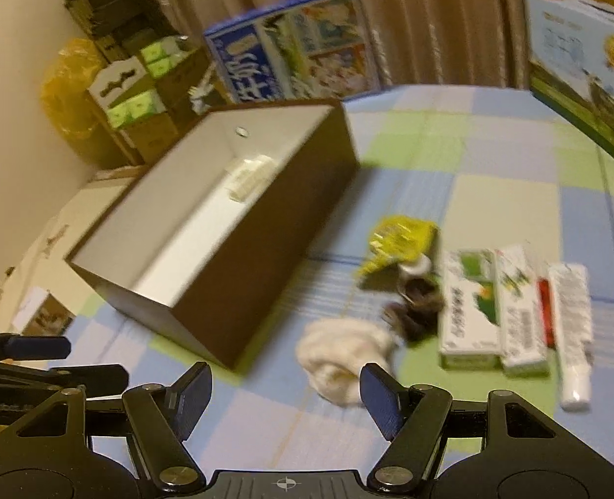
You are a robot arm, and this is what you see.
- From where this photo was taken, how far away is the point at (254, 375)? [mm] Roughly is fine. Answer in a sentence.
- Seen from the camera, the point at (254, 375) lies at a depth of 348 mm.
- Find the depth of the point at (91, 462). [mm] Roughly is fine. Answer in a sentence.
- Along the camera's viewing axis, the point at (91, 462) is 50 mm out.
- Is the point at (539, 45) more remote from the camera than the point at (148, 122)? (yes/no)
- No.
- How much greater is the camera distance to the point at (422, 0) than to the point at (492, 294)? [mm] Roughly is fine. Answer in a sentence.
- The depth offset of the point at (422, 0) relative to the point at (492, 294) is 867 mm.
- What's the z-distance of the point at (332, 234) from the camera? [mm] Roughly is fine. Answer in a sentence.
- The camera's distance to the point at (332, 234) comes out to 454 mm.
